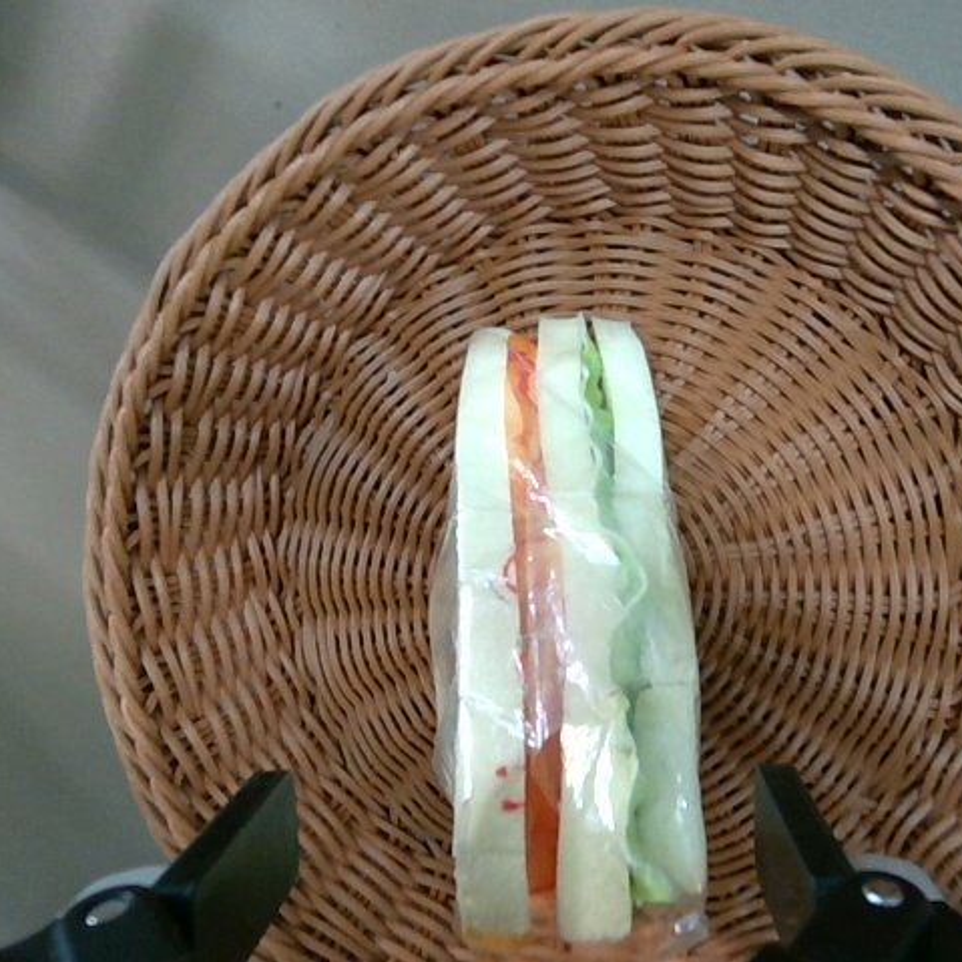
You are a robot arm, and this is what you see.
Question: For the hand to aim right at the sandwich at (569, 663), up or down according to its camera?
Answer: up

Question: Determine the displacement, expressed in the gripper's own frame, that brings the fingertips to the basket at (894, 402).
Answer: right: 104 millimetres, up: 67 millimetres, forward: 72 millimetres

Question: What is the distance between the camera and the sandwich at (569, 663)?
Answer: about 154 millimetres

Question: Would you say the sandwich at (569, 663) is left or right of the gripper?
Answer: right

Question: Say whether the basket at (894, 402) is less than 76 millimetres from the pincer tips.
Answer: no

